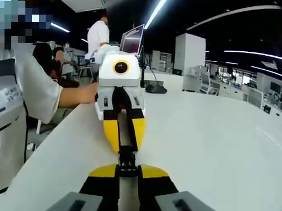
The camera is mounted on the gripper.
Judge whether the standing person seen at (97, 36) lies more than 670mm away from the camera. True or false? -> true
Judge whether the laptop seen at (132, 39) lies more than 1000mm away from the camera. True or false? -> false
Judge whether the buckle seen at (127, 161) lies more than 200mm away from the camera. True or false? -> false
Judge whether point (131, 130) lies more than 100mm away from the camera. True or false? -> true
Judge whether point (63, 25) lies more than 1600mm away from the camera. True or false? -> true
Judge whether point (101, 156) lies more than 300mm away from the camera. True or false? -> false
